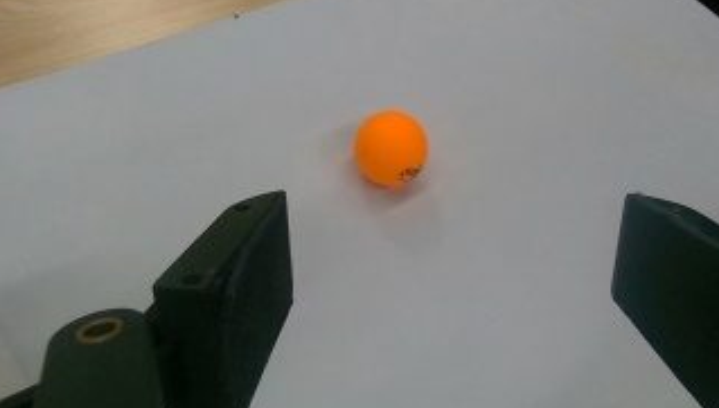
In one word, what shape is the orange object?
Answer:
Round
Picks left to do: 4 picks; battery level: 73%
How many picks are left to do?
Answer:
There are 4 picks left to do.
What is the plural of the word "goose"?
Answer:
Geese
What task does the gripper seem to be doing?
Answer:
Reaching for a ball
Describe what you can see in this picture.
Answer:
An orange ball with a small dark marking sits on a plain pale surface between two dark gripper jaws, with a strip of light wood in the top left corner.
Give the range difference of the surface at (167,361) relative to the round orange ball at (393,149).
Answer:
-0.184 m.
